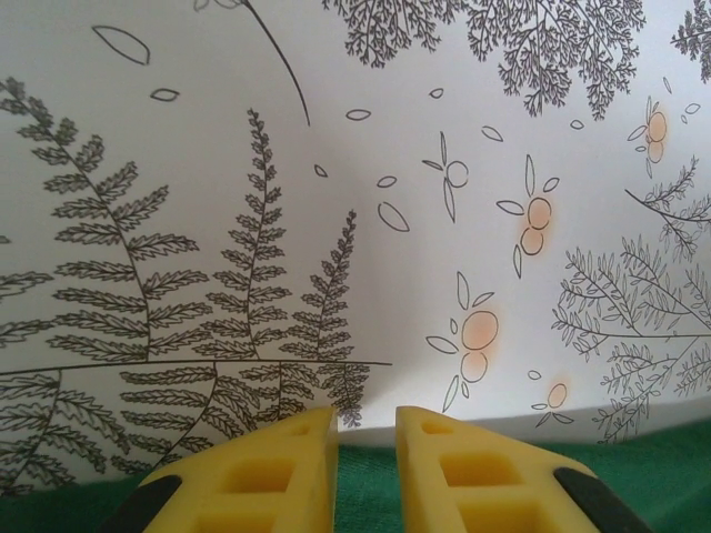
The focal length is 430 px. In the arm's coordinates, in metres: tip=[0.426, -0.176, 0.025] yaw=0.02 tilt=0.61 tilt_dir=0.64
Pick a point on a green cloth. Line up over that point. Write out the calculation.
Green cloth: pixel (658, 472)
Where the gripper would land: (352, 413)
Gap right in the image ≈ 0.119 m
Gap up in the image ≈ -0.048 m
Image right, in the arm's axes = (cos(yaw), sin(yaw)) = (cos(0.02), sin(0.02)) = (1.000, 0.020)
Image up, in the arm's axes = (-sin(yaw), cos(yaw)) = (-0.020, 1.000)
Move = gap right × image right + gap up × image up = 0.119 × (1.000, 0.020) + (-0.048) × (-0.020, 1.000) = (0.120, -0.046) m
Target = tip + move = (0.426, -0.176) + (0.120, -0.046) = (0.546, -0.222) m
Distance to move = √(0.120² + (-0.046)²) = 0.129 m
Lined up before moving (within 0.02 m)? 0.129 ≥ 0.02, so no
